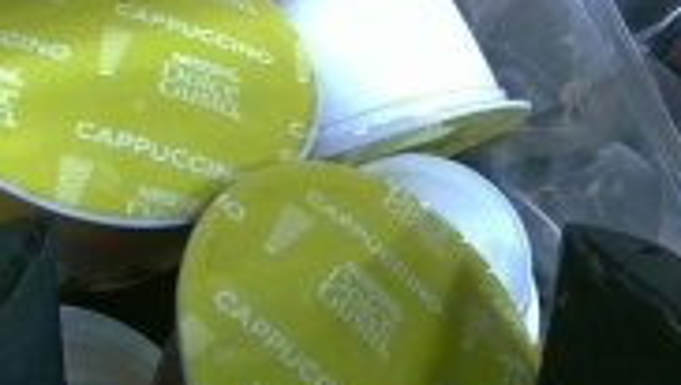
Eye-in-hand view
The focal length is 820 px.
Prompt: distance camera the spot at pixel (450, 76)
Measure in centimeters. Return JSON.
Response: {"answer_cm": 12.6}

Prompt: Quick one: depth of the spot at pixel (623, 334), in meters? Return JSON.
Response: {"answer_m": 0.084}

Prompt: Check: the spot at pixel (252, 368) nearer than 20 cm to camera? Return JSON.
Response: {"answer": true}

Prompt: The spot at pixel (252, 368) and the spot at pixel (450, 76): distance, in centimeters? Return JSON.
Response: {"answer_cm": 6.1}

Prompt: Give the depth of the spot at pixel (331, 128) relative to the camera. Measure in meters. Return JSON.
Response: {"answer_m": 0.119}

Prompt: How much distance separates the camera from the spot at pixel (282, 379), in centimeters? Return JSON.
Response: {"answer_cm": 8.3}

